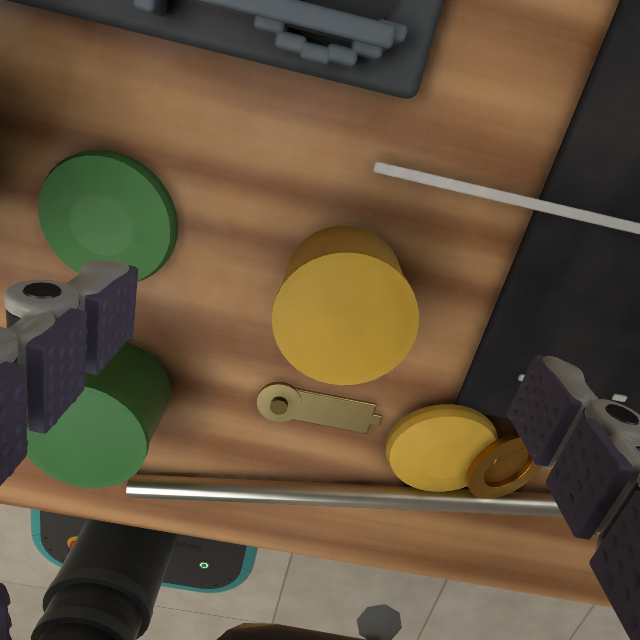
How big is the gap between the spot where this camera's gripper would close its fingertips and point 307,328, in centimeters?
6.9

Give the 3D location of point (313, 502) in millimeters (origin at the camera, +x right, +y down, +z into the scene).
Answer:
(-4, 112, 310)

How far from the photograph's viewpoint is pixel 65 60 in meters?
0.219

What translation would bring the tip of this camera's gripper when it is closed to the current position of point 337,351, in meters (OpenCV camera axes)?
(0.004, 0.007, 0.073)

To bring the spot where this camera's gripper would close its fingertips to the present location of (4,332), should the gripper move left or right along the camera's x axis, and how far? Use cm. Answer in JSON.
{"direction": "left", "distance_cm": 6.5}

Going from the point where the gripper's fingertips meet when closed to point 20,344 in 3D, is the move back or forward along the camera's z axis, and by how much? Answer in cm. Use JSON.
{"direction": "back", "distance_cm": 5.0}

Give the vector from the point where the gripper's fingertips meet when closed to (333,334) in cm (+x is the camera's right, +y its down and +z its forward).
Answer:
(0.2, -0.1, 6.9)

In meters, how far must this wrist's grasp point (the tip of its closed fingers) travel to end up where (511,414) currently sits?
0.059

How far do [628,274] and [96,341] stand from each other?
244mm

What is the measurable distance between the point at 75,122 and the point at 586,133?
0.752 feet

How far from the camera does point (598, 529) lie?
0.380 ft

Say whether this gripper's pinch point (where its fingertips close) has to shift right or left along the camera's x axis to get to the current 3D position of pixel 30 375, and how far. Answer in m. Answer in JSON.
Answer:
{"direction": "left", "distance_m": 0.061}

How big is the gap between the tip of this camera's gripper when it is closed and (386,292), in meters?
0.068

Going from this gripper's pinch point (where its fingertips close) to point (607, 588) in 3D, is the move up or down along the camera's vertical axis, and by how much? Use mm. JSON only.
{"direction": "down", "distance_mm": 47}

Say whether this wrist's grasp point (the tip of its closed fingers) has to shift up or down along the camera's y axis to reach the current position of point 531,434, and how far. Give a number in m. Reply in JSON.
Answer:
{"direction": "down", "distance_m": 0.025}

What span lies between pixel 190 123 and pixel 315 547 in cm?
27.7

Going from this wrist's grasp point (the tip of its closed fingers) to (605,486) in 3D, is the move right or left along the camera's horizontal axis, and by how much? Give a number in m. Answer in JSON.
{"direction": "right", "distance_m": 0.058}

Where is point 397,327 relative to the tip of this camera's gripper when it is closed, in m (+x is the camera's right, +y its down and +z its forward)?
(0.029, -0.004, 0.067)

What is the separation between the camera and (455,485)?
0.306 m

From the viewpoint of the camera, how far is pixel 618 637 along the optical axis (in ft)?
5.047
